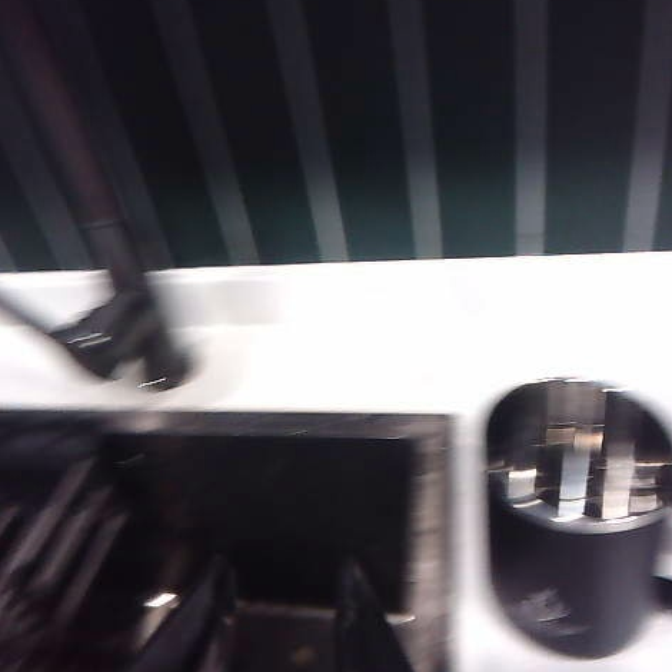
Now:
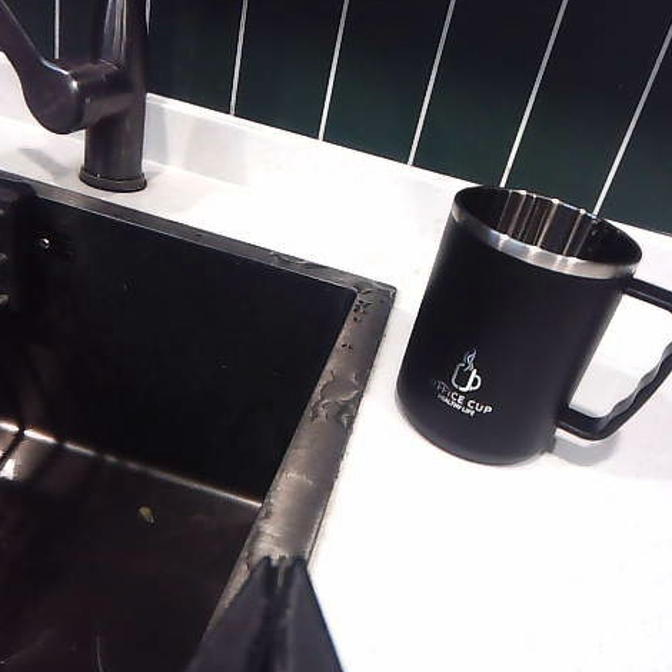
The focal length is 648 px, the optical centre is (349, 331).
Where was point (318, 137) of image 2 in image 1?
[330, 260]
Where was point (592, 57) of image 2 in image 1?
[581, 108]
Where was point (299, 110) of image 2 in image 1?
[304, 243]
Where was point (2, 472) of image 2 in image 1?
hidden
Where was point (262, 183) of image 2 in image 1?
[294, 317]
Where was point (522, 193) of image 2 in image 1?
[538, 388]
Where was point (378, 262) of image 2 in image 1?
[426, 379]
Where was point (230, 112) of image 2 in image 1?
[242, 263]
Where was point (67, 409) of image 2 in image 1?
[197, 580]
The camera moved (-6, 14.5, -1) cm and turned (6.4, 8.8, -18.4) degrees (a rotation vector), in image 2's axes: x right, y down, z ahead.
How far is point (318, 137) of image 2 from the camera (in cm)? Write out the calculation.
Same point in image 1: (330, 260)
Lens distortion: small
Corrected for the turn = (330, 260) rotated by (-6.4, -8.8, 18.4) degrees = (243, 313)
Disparity in y = 313 - 137 = 176 px
Pixels from centre = 313 - 331 = -18 px
Depth = (focal length * move down - pixels from centre * move ahead) / disparity = (648 * 14.5 - (-18) * (-1)) / 176 = (9396 - 18) / 176 = 9378 / 176 = 53.3 cm
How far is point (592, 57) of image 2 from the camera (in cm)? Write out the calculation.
Same point in image 1: (581, 108)
Lens distortion: small
Corrected for the turn = (581, 108) rotated by (-6.4, -8.8, 18.4) degrees = (513, 256)
Disparity in y = 256 - 57 = 199 px
Pixels from centre = 256 - 331 = -75 px
Depth = (focal length * move down - pixels from centre * move ahead) / disparity = (648 * 14.5 - (-75) * (-1)) / 199 = (9396 - 75) / 199 = 9321 / 199 = 46.8 cm
